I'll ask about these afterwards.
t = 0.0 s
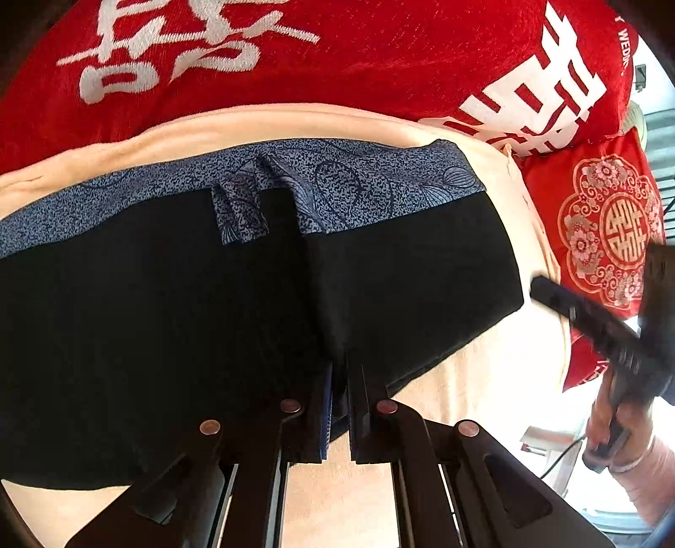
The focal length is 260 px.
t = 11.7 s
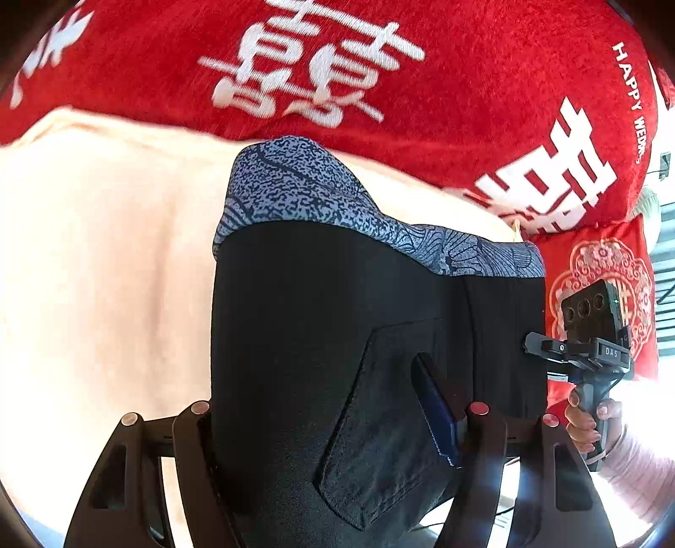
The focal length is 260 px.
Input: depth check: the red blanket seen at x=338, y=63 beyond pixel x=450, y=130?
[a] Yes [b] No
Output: [b] No
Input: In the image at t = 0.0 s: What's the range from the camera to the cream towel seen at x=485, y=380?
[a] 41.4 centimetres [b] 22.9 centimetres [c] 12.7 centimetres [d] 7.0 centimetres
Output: [b] 22.9 centimetres
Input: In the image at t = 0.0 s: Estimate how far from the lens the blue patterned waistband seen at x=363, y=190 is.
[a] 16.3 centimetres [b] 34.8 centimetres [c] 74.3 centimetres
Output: [a] 16.3 centimetres
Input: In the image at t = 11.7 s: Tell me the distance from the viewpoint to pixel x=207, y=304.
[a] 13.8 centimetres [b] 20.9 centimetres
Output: [b] 20.9 centimetres
